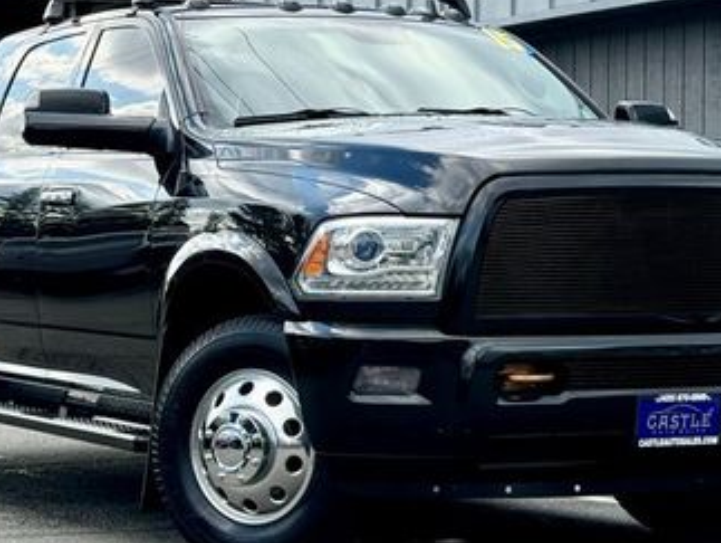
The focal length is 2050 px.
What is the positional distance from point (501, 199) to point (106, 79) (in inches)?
99.8

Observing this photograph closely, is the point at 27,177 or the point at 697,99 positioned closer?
the point at 27,177

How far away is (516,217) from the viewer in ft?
21.5

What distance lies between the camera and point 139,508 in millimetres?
9000

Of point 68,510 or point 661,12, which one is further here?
point 661,12

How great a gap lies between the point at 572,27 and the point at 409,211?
1064 cm

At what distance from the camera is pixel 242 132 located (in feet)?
24.5

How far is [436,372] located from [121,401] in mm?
1845

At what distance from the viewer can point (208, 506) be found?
7107 mm

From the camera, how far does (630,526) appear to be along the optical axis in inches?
334

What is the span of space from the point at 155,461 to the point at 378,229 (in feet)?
4.28

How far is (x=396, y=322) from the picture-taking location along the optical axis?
6570mm

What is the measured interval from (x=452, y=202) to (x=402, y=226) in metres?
0.18

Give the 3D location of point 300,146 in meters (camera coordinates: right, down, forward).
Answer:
(-0.21, -0.43, 7.02)

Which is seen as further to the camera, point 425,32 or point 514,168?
point 425,32

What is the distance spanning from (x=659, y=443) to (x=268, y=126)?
1.93 metres

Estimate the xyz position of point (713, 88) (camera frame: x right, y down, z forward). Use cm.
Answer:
(264, -137, 1536)

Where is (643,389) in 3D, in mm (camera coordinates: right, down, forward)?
(918, 383, 6647)

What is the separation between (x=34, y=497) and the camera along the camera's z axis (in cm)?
949

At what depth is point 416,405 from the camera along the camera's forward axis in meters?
6.50

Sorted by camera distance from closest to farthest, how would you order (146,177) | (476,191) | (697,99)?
1. (476,191)
2. (146,177)
3. (697,99)

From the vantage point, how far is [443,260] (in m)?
6.51

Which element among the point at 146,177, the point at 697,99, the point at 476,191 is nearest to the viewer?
the point at 476,191
